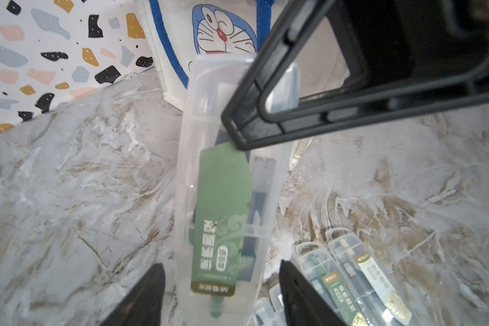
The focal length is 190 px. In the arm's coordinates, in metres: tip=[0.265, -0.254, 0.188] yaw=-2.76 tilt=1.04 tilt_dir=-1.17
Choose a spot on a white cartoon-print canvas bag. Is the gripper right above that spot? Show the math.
White cartoon-print canvas bag: pixel (198, 23)
Going straight down, the gripper lands at: (228, 286)
Gap right in the image ≈ -0.032 m
Gap up in the image ≈ 0.254 m
Image right, in the arm's axes = (cos(yaw), sin(yaw)) = (cos(-2.76), sin(-2.76)) = (-0.928, -0.372)
Image up, in the arm's axes = (-sin(yaw), cos(yaw)) = (0.372, -0.928)
Move = gap right · image right + gap up · image up = -0.032 · (-0.928, -0.372) + 0.254 · (0.372, -0.928) = (0.124, -0.224) m
New position = tip + move = (0.265, -0.254) + (0.124, -0.224) = (0.389, -0.478) m
Distance to move = √(0.124² + (-0.224)²) = 0.256 m
Lined up (within 0.02 m)? 0.256 ≥ 0.02, so no
